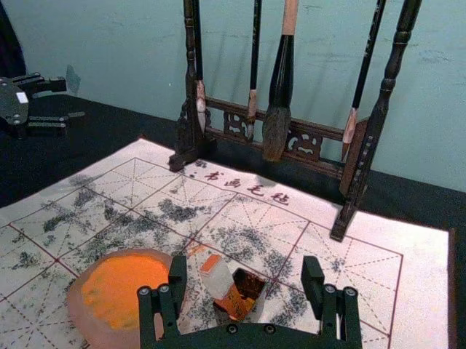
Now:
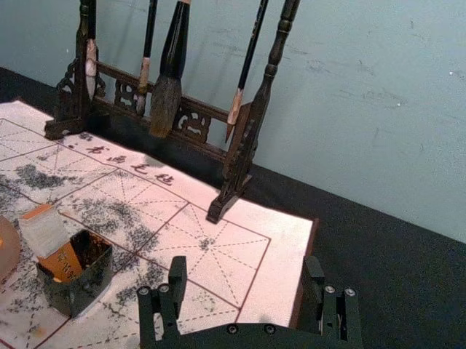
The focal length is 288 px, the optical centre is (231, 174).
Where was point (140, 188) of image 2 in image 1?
[262, 211]
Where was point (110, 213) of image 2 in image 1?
[243, 240]
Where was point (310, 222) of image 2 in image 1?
[446, 234]
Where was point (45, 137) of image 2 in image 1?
[170, 170]
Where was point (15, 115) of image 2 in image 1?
[143, 153]
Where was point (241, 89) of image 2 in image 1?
[356, 108]
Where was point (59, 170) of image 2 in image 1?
[189, 201]
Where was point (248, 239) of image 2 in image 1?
[378, 257]
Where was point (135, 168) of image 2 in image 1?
[252, 190]
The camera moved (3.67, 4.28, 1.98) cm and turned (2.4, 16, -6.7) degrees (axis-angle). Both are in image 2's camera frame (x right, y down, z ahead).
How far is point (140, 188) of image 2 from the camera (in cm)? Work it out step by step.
In image 1: (262, 211)
Lens distortion: small
Without the rotation = (262, 211) rotated by (-2.4, -16, 6.7) degrees = (176, 223)
Parallax in x = 176 - 140 = 36 px
Pixels from centre = 176 - 231 = -55 px
Depth = (focal length · move right - pixels from centre · move ahead) / parallax = (288 · 3.67 - (-55) · 1.98) / 36 = (1056.96 - (-108.9)) / 36 = 1165.86 / 36 = 32.4 cm
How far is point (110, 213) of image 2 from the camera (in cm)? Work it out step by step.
In image 1: (243, 240)
Lens distortion: small
Without the rotation = (243, 240) rotated by (-2.4, -16, 6.7) degrees = (152, 251)
Parallax in x = 152 - 110 = 42 px
Pixels from centre = 152 - 231 = -79 px
Depth = (focal length · move right - pixels from centre · move ahead) / parallax = (288 · 3.67 - (-79) · 1.98) / 42 = (1056.96 - (-156.42)) / 42 = 1213.38 / 42 = 28.9 cm
